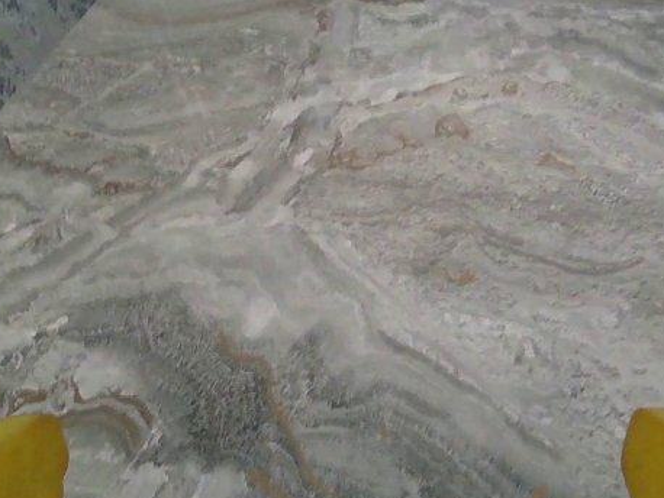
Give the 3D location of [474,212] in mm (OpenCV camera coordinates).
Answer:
(50, -13, 198)

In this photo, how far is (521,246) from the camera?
7.30 inches

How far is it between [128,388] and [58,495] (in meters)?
0.084

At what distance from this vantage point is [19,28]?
0.368m

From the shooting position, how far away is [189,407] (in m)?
0.169

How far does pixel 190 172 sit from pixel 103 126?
2.57 inches

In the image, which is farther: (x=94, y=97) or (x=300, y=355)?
(x=94, y=97)

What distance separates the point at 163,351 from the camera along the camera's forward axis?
183 mm

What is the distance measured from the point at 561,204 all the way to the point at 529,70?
0.262 feet

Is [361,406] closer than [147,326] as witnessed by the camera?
Yes

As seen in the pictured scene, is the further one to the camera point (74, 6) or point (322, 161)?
point (74, 6)

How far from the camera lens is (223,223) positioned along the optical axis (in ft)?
0.705

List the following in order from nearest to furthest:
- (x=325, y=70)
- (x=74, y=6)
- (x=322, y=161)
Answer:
(x=322, y=161)
(x=325, y=70)
(x=74, y=6)

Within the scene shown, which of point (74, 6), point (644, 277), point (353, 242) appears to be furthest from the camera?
point (74, 6)

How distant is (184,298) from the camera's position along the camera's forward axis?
0.641ft

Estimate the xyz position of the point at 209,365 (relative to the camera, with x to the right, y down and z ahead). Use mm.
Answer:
(-38, 36, 177)

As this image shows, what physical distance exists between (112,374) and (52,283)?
52 mm

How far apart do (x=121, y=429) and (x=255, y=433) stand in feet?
0.136

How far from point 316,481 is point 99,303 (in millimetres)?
102

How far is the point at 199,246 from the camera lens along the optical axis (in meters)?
0.209

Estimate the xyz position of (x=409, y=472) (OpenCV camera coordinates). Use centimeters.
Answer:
(2.0, 5.7, 14.7)

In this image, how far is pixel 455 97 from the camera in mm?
239

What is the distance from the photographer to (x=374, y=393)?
0.533ft
